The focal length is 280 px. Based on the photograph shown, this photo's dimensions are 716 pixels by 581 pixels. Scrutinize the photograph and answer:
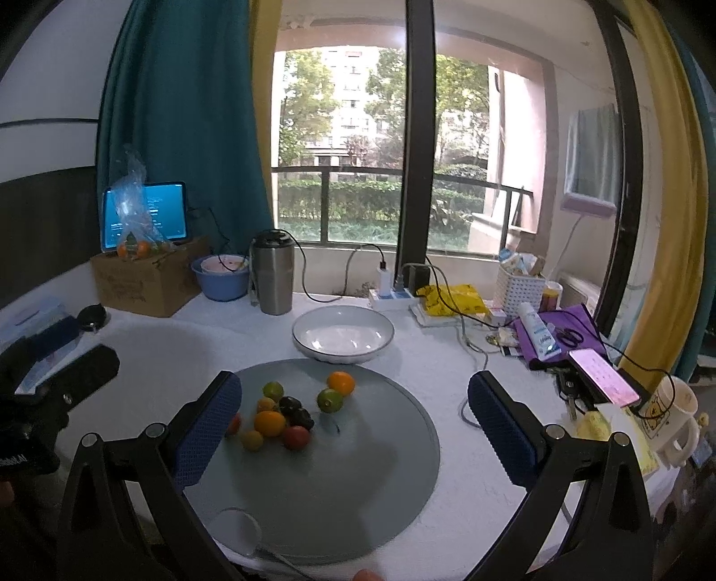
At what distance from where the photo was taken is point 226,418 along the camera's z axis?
0.293 ft

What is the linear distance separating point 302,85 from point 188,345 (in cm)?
204.8

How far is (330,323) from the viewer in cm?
53.3

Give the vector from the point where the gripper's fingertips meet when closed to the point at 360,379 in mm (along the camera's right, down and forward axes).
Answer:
(10, 91, 262)

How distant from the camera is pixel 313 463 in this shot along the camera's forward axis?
251mm

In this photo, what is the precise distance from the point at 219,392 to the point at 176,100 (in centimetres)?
78.4

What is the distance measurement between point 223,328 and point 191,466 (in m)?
0.481

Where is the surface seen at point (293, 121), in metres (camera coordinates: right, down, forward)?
(-0.454, -1.292, 1.761)

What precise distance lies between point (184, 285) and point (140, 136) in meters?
0.455

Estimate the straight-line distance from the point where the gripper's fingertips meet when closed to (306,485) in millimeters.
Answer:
189

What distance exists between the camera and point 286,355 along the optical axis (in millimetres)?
442

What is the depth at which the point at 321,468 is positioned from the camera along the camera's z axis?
0.244 metres

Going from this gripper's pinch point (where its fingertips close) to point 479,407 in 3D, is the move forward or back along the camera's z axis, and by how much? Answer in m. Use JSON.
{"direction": "back", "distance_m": 0.035}

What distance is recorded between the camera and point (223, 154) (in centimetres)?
57.6

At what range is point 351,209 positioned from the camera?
6.736ft

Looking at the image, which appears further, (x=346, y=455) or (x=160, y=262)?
(x=160, y=262)

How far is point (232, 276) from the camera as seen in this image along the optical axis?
22.19 inches

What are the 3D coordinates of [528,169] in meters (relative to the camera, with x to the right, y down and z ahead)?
(1.380, -0.973, 1.699)

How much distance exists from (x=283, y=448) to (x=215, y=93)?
75.9 cm

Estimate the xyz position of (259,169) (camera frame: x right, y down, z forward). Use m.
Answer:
(-0.198, -0.260, 0.518)

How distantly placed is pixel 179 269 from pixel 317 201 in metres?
1.639

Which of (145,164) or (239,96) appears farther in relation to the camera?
(145,164)

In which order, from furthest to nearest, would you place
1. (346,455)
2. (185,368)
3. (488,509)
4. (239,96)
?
(239,96) > (185,368) > (346,455) > (488,509)

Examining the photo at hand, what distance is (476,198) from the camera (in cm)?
198.1

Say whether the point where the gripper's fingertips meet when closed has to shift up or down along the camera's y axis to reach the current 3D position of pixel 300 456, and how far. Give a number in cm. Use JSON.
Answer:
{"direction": "down", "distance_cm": 14.1}

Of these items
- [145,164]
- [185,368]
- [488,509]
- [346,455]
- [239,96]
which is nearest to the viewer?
[488,509]

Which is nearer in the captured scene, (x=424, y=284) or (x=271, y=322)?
(x=271, y=322)
